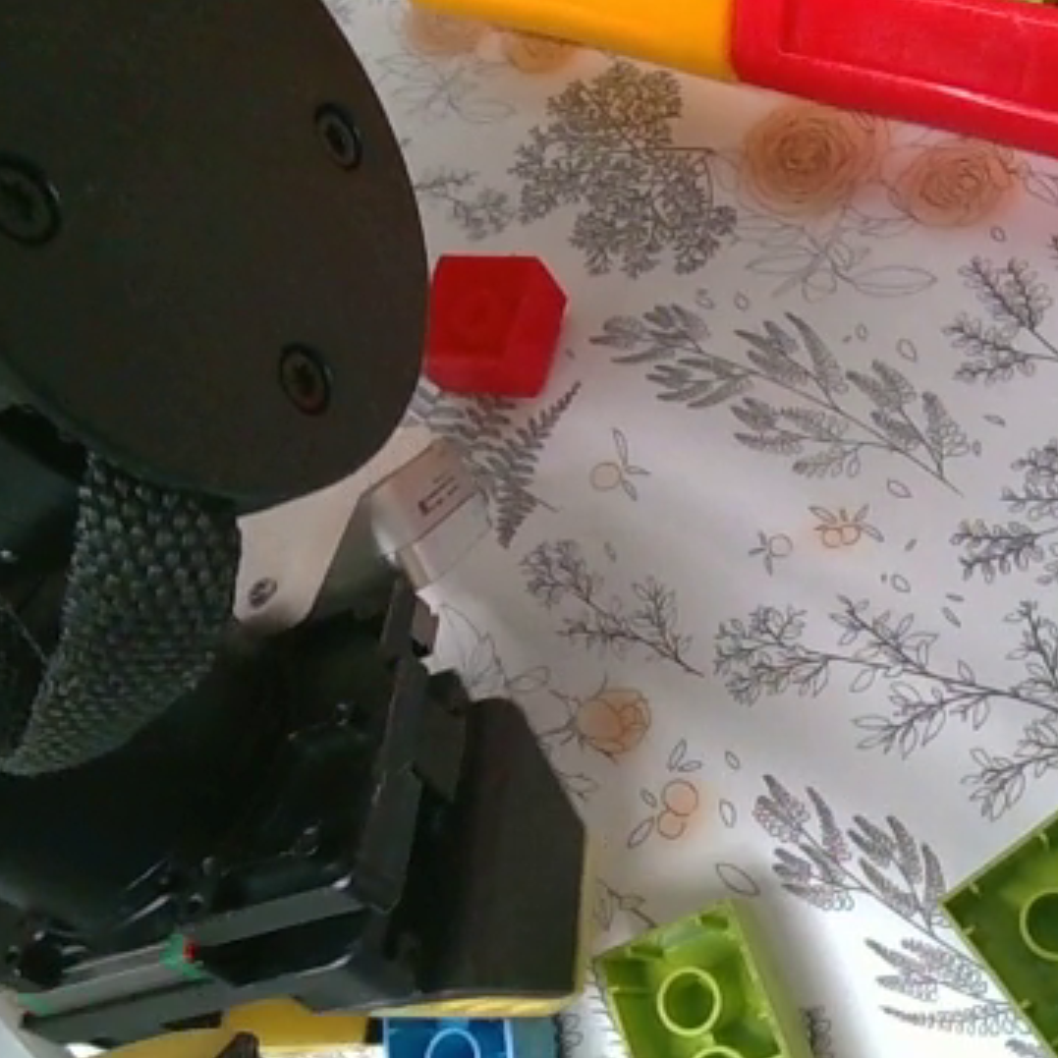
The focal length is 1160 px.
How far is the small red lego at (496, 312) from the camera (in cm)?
29.9
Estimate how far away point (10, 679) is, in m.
0.132
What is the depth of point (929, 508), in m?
0.266
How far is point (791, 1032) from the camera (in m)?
0.228
